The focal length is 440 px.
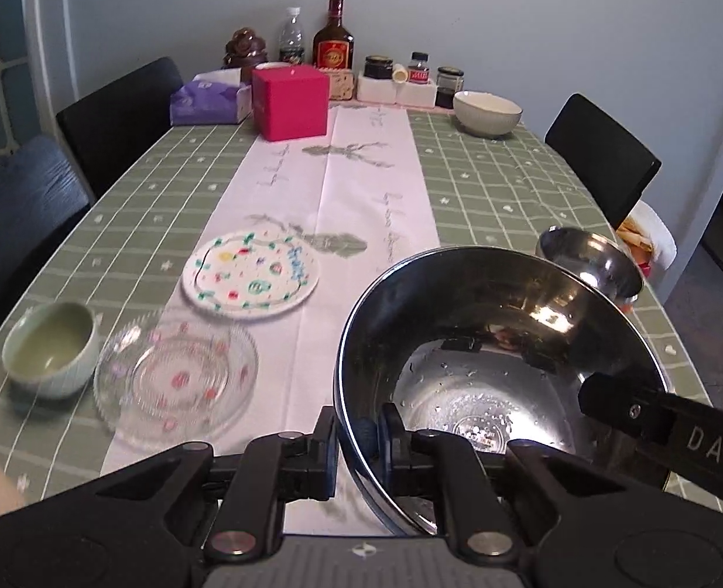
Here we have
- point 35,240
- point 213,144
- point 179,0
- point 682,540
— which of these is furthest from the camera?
point 179,0

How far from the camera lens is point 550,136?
92.9 cm

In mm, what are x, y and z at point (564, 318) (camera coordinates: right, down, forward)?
(98, 11, 195)

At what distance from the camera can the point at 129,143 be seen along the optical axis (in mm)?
700

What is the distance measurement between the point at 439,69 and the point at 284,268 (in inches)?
30.46

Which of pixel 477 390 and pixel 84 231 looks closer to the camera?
pixel 477 390

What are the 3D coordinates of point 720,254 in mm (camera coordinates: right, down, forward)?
(2335, -286, 2121)

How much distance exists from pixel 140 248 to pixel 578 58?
1128mm

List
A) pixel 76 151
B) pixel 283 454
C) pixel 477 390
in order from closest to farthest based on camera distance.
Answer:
pixel 283 454 < pixel 477 390 < pixel 76 151

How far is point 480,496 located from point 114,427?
0.333 m

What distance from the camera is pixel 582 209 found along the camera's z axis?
65.4cm

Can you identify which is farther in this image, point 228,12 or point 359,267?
point 228,12

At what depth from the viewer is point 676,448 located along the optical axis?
0.142 meters

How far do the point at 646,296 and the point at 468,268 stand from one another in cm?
44.9

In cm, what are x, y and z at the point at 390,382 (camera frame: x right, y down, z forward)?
(1.2, 3.7, 17.8)

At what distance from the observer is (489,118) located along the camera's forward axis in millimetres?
814

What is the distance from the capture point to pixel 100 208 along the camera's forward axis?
55.2 centimetres

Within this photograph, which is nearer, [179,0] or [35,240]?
[35,240]

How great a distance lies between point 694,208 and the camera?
3.985ft

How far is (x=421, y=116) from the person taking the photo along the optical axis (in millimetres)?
923

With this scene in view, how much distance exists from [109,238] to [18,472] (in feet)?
1.083

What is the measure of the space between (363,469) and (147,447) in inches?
10.13

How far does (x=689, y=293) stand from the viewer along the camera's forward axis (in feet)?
5.899
